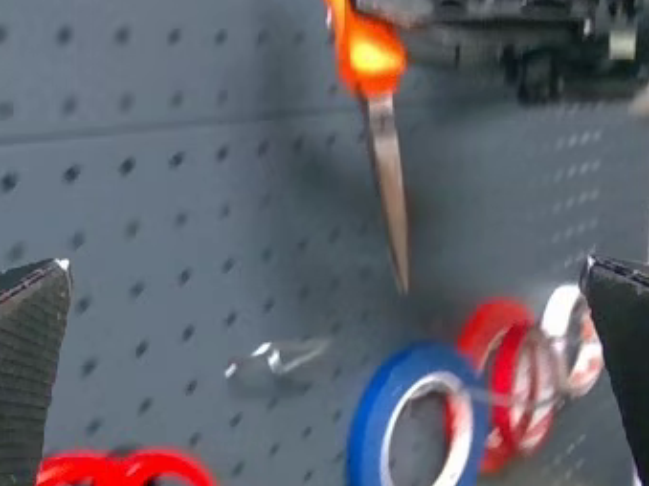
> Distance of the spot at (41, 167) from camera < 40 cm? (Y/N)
Y
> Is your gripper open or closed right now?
It is open, with its two fingers wide apart.
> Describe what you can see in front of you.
A grey pegboard holds an orange-handled pointed tool that looks like scissors, a metal hook, and blue, red and white rolls of tape, with red handles at the bottom left and dark equipment at the top right.
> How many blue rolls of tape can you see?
Just one
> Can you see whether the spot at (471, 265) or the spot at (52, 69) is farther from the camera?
the spot at (471, 265)
